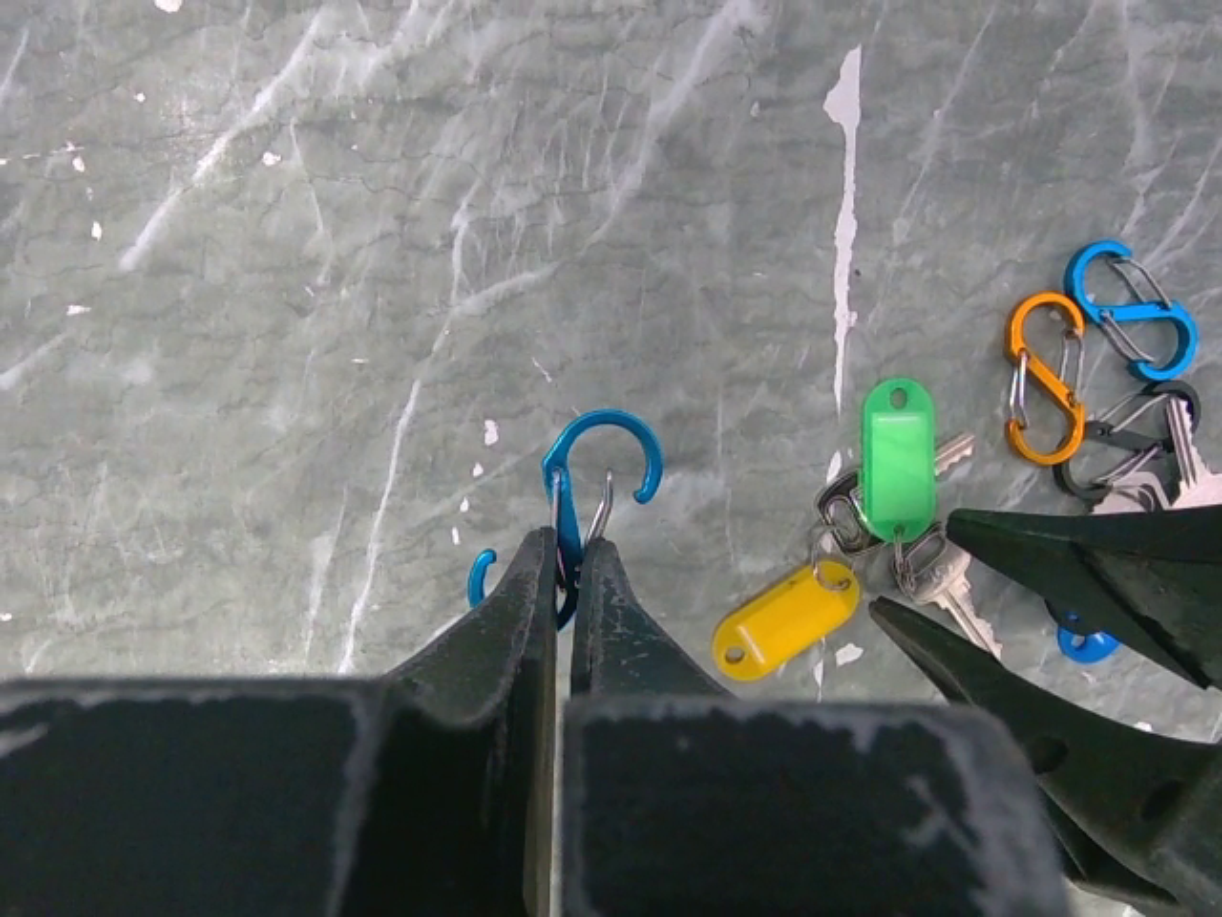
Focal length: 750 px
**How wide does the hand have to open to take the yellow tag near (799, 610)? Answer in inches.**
About 0.9 inches.

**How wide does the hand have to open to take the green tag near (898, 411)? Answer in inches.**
About 0.8 inches.

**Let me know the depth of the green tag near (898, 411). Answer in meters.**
About 0.220 meters.

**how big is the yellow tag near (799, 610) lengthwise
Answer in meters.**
About 0.048 meters.

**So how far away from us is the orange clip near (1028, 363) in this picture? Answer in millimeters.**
About 220 millimeters.

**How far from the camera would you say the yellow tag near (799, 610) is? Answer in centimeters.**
About 22.3 centimeters.

